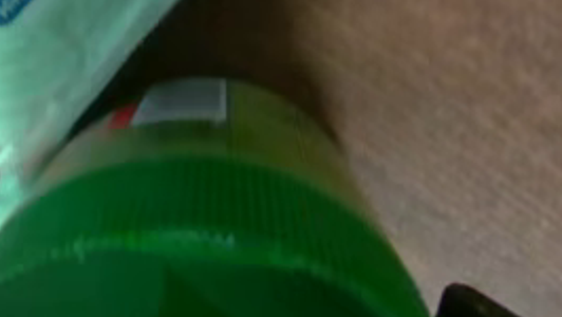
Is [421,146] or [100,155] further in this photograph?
[421,146]

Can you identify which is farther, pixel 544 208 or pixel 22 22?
pixel 544 208

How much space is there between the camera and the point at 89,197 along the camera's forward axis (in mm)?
76

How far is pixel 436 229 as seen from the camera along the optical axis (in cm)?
16.1

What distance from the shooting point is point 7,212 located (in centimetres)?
12.3

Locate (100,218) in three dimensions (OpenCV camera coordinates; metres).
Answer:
(-0.019, 0.006, 0.071)

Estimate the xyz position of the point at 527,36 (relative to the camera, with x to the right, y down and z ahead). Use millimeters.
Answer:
(50, -25, 150)

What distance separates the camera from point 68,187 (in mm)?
82

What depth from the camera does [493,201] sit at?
0.526 ft

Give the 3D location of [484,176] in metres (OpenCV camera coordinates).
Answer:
(0.042, 0.003, 0.158)

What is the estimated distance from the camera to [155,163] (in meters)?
0.08

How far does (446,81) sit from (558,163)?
0.03 m

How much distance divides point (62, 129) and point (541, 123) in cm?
10.0

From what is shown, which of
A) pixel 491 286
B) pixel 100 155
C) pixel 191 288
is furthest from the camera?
pixel 491 286

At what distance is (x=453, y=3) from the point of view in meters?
0.15

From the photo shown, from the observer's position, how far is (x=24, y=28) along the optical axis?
0.10m

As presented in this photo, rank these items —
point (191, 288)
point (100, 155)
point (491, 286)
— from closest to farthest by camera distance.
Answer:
1. point (191, 288)
2. point (100, 155)
3. point (491, 286)

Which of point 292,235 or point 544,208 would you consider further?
point 544,208

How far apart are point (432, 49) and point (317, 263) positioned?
9.0 centimetres

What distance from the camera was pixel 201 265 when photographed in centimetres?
6.8

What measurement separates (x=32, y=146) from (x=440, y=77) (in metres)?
0.09
